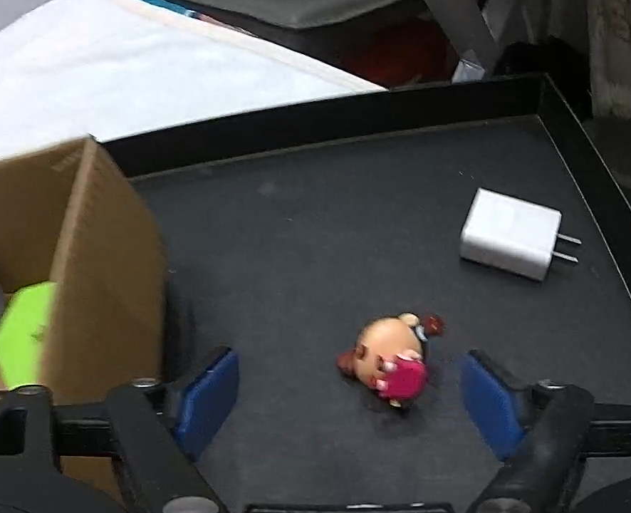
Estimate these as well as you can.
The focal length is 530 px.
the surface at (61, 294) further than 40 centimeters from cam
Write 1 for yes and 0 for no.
0
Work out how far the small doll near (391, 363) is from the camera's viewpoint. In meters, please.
0.202
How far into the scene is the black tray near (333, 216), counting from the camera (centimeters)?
29.7
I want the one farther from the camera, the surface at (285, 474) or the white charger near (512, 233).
white charger near (512, 233)
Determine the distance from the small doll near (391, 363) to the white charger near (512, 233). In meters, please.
0.097
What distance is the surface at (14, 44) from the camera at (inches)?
21.8
